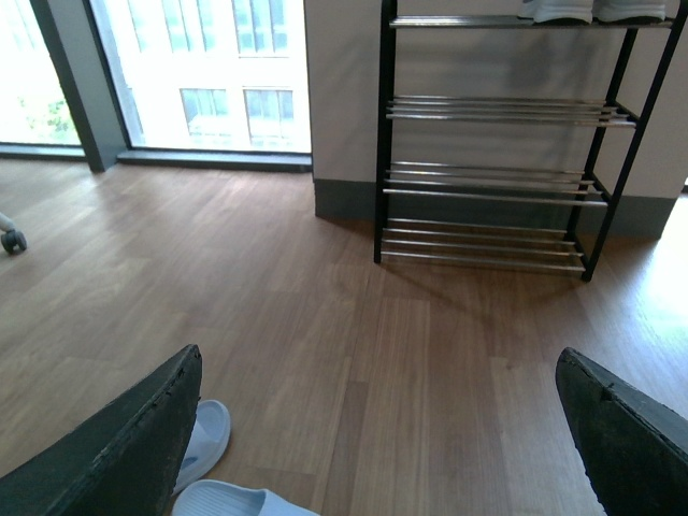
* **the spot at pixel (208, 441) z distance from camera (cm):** 63.6
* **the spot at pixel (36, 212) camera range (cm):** 133.2
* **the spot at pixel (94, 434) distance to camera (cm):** 6.8
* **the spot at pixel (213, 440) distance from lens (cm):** 63.7
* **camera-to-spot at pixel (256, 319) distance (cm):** 89.6
